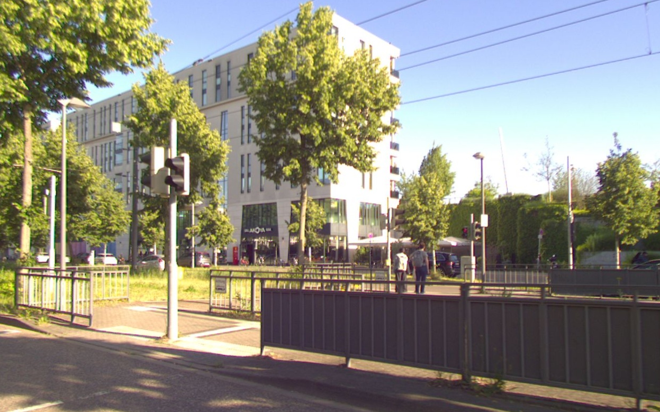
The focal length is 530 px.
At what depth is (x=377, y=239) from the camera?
53.3 m

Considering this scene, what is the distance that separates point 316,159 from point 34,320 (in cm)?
1365

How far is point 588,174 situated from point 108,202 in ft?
157

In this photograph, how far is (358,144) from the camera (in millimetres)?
23055

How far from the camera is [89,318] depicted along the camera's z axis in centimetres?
978

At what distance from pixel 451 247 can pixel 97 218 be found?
1502 inches

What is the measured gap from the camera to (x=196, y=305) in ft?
43.5

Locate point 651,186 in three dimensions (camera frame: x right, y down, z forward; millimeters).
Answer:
(14997, -864, 25183)

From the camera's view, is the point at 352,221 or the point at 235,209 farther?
the point at 235,209

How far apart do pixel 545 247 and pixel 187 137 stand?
30172mm

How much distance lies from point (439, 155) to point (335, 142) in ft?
139

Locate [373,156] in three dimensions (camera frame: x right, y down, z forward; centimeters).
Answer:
(185, -201, 2260)

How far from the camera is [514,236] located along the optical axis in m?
51.1

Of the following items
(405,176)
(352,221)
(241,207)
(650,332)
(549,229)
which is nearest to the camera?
(650,332)

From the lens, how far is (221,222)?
44.3 meters

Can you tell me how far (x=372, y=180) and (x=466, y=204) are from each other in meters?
10.5

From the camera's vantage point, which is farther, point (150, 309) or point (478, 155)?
point (478, 155)

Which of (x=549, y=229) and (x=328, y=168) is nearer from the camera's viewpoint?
(x=328, y=168)

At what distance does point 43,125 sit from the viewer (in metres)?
16.8

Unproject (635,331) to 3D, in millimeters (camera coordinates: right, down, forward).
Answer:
(2367, 948, 4117)

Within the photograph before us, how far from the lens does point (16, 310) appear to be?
11.5 m

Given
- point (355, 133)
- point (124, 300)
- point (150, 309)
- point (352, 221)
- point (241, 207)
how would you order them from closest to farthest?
point (150, 309), point (124, 300), point (355, 133), point (352, 221), point (241, 207)

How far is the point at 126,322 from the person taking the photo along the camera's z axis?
10185 millimetres
